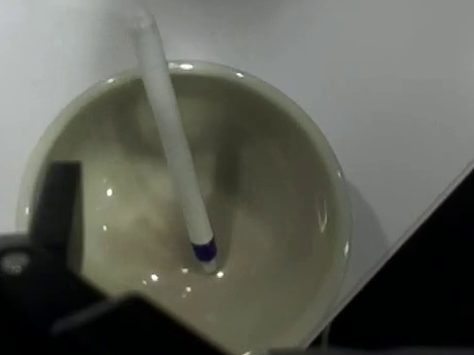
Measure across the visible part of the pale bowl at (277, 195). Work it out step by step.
Actual size ≈ 13.3 cm
Opposite edges: (55, 120), (347, 269)
Apparent size = √((347 − 55)² + (269 − 120)²) = 328 px
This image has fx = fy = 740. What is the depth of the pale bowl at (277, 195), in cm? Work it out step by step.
Depth = focal length × actual size ÷ apparent size = 740 × 13.3 ÷ 328 = 30.0 cm
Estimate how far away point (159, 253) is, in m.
0.35
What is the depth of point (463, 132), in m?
0.34
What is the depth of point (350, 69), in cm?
34.5
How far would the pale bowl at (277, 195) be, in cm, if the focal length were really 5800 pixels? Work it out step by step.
Depth = focal length × actual size ÷ apparent size = 5800 × 13.3 ÷ 328 = 235.2 cm
